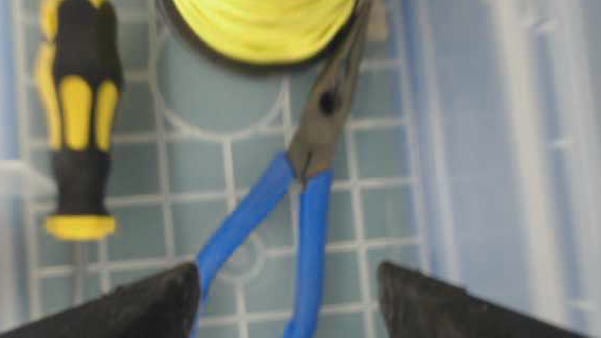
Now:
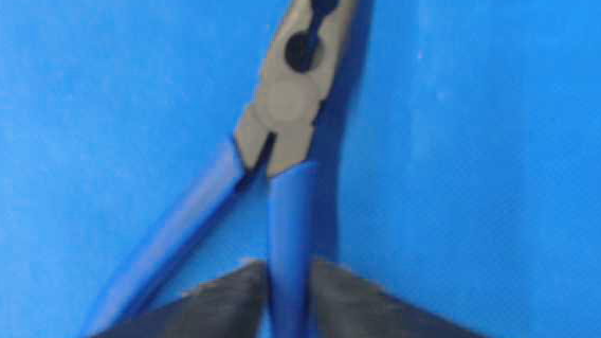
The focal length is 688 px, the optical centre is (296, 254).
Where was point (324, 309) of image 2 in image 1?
on the gripper
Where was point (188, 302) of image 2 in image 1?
on the gripper
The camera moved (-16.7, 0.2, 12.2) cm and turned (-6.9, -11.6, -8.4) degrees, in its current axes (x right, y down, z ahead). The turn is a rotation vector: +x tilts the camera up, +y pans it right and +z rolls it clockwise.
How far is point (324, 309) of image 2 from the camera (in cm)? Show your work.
Match in image 1: it moves with the camera, so can't triangulate
Estimated depth: about 12.8 cm
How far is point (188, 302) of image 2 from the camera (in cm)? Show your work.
Match in image 1: it moves with the camera, so can't triangulate
Estimated depth: about 11.7 cm
